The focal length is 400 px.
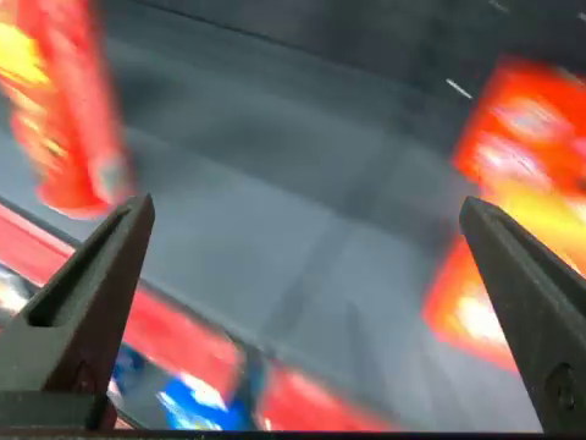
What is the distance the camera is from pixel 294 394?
23.9 centimetres

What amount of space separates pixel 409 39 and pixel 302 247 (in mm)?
267

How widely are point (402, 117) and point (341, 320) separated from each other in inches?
11.48

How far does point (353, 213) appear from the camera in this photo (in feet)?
1.154

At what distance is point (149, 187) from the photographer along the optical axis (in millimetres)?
345

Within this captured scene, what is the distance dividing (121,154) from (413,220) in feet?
0.820

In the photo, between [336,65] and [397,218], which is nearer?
[397,218]

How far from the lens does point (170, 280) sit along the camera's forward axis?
275 millimetres

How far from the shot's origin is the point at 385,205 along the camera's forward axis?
14.35 inches

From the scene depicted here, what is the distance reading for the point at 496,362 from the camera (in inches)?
10.10

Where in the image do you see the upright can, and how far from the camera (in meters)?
(53,110), 0.262 meters

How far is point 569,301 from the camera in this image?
0.087 metres

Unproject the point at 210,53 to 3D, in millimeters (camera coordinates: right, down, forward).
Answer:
(-106, -215, 511)

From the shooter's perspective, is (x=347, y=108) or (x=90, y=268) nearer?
(x=90, y=268)

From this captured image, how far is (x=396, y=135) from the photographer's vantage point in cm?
46.4

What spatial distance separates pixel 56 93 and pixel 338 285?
231mm

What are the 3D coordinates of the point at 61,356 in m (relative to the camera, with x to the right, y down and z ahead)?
(-0.040, 0.024, 0.067)

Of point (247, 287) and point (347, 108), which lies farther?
point (347, 108)
